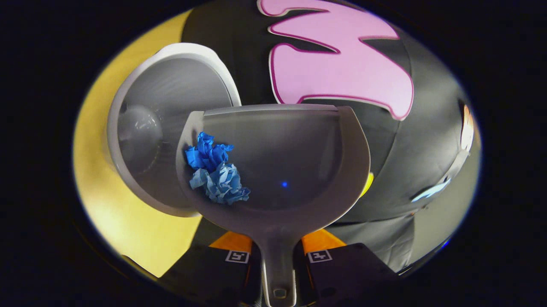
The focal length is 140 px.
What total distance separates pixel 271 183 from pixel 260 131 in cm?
6.6

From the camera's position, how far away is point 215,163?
0.131 m

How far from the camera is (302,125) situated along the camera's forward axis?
0.149 meters

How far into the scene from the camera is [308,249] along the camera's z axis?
0.072 meters

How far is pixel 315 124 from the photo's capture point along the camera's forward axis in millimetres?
149

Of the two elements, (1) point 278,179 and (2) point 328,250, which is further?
(1) point 278,179

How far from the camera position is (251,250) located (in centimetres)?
7.5

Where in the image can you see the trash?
(216,171)

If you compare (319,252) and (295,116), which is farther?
(295,116)

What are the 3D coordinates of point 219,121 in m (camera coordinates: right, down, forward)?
(-0.066, -0.048, 0.150)

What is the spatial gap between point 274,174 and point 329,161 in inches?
2.56

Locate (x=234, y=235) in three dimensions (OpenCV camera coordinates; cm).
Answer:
(-3.4, 7.5, 9.4)

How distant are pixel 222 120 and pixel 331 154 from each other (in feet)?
0.446

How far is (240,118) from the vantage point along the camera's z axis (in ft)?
0.490

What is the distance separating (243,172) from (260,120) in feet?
0.227

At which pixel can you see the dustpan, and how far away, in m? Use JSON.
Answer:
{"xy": [299, 149], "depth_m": 0.151}

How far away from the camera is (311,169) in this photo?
0.490ft

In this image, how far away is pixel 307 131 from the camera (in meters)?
0.150
